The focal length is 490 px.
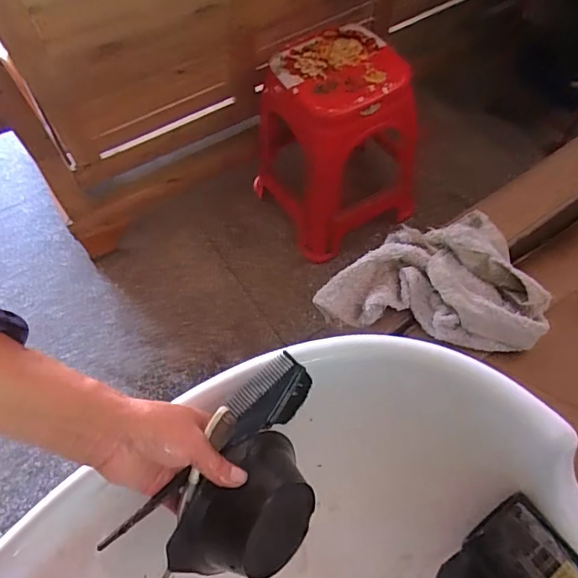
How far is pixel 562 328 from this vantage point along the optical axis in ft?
1.890

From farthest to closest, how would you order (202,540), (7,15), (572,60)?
(572,60), (7,15), (202,540)

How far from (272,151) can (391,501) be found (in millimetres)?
1174

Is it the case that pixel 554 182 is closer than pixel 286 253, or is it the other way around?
pixel 554 182

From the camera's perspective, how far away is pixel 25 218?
5.040 feet

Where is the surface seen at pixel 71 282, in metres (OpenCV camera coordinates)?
(-0.618, -0.018, 1.397)

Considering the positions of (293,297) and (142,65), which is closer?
(142,65)

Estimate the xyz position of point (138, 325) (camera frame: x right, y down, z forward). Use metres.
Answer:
(-0.410, 0.099, 1.335)

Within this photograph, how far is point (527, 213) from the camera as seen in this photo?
2.040 ft

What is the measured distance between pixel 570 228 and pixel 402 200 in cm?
65.4

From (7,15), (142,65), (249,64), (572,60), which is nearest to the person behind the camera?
(7,15)

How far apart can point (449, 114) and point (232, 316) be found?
101.5 centimetres

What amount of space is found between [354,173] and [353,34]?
1.679ft

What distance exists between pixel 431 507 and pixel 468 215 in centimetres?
34.8

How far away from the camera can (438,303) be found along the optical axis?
54.9 centimetres

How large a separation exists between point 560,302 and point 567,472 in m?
0.268

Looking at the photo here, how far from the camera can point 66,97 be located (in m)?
1.034

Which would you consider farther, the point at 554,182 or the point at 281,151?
the point at 281,151

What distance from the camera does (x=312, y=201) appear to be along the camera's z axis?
1410 mm

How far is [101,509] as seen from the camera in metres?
0.417

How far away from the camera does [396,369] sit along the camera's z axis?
44.6 cm

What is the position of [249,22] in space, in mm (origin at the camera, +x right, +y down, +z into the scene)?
(-91, -624, 1149)

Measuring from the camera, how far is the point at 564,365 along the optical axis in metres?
0.543
